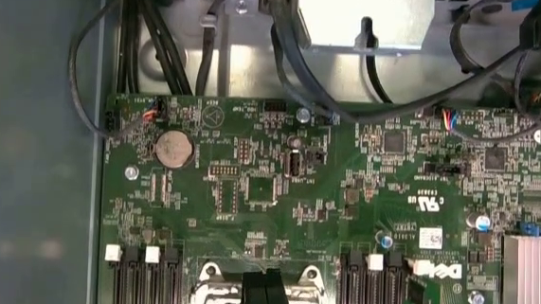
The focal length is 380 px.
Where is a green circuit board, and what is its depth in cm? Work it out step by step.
Location: (236, 184)
Edges: (101, 220), (517, 231)
Size in the image = √((517 − 101)² + (231 − 220)²) = 416 px
Real size ≈ 23.4 cm
Depth = focal length × real size ÷ size in the image = 380 × 23.4 ÷ 416 = 21.4 cm
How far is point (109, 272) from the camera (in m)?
0.21
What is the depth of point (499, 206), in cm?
21.0
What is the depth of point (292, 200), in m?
0.21
